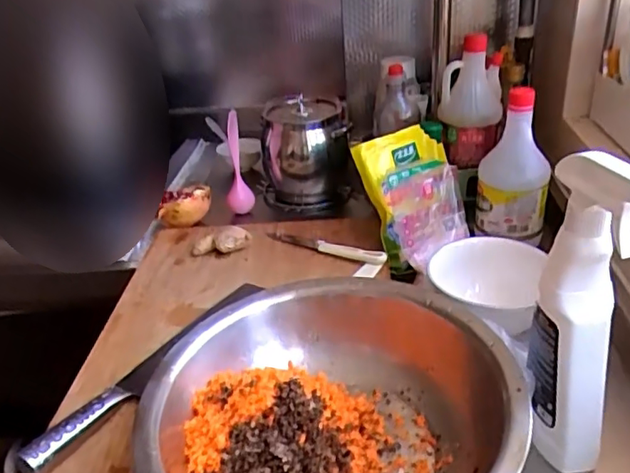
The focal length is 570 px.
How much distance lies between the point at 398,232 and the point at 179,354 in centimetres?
34.0

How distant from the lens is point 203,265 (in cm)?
79.7

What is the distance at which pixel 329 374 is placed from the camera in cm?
57.5

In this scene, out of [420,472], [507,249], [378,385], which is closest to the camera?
[420,472]

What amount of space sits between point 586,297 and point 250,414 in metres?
0.281

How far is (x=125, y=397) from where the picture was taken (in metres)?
0.572

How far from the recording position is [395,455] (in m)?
0.494

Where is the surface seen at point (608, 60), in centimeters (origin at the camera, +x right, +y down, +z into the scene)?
(37.6, -22.6, 73.4)

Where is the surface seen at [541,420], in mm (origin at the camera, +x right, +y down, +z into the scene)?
(193, 157, 487)

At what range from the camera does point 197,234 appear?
2.781ft

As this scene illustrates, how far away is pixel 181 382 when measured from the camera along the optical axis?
51.2 cm

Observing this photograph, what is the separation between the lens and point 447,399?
0.511m

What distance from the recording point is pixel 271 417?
470 millimetres

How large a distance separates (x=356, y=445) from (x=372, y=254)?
0.987 ft

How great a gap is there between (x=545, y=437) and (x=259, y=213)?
2.025ft

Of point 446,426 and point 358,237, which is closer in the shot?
point 446,426

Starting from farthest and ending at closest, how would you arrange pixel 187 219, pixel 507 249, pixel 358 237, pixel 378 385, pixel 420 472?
pixel 187 219, pixel 358 237, pixel 507 249, pixel 378 385, pixel 420 472

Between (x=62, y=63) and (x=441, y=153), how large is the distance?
57.7cm

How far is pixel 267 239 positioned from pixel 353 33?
15.80 inches

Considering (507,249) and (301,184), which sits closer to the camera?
(507,249)

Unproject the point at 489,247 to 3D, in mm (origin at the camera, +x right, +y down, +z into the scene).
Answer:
(209, 13, 681)

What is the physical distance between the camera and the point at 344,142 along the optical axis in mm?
941

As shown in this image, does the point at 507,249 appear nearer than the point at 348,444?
No
